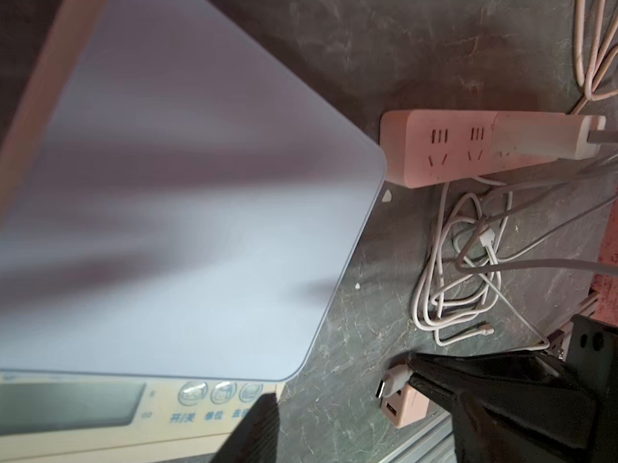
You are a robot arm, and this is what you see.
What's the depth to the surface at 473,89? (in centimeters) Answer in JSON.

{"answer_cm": 24.1}

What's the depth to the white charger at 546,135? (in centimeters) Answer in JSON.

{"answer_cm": 18.9}

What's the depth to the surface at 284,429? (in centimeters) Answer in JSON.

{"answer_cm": 22.8}

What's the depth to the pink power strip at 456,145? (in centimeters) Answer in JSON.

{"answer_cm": 20.5}

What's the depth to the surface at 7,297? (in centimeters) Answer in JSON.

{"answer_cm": 11.0}

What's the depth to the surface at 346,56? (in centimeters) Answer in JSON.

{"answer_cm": 18.0}

